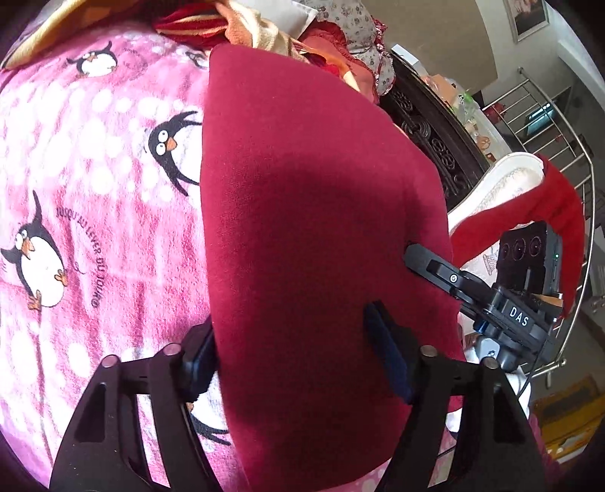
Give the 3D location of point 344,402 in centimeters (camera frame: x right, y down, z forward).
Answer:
(2.1, 7.4, 9.2)

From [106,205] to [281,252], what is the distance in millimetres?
95

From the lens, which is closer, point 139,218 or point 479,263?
point 139,218

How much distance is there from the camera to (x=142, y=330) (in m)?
0.09

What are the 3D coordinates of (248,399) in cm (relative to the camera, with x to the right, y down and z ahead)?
(-2.1, 6.4, 8.1)

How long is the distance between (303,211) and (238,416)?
9.8 centimetres

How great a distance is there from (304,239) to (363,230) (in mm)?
39

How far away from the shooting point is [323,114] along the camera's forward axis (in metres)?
0.12

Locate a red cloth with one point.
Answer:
[529,197]

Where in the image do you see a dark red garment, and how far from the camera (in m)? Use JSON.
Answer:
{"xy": [303, 227], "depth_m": 0.102}

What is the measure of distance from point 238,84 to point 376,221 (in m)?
0.11

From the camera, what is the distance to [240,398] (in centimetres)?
8.2

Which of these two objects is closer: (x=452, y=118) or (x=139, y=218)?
(x=139, y=218)

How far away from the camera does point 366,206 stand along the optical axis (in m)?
0.13

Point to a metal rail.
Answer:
[558, 114]

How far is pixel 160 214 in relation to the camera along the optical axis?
107 mm

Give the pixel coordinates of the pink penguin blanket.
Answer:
[95, 212]

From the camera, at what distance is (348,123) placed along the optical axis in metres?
0.13

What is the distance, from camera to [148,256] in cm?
10.1

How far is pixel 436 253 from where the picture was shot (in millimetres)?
159

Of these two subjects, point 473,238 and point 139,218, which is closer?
point 139,218
